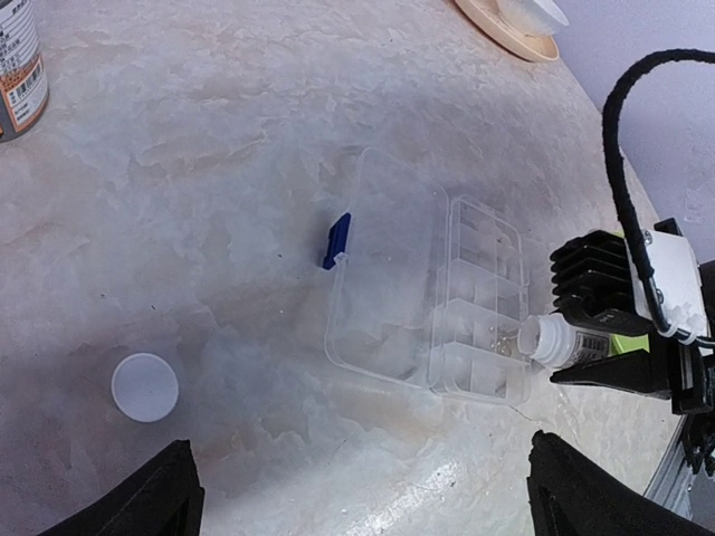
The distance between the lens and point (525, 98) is 39.8 cm.
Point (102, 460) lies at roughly 12.7 cm from the camera.
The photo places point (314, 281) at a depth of 20.2 cm.
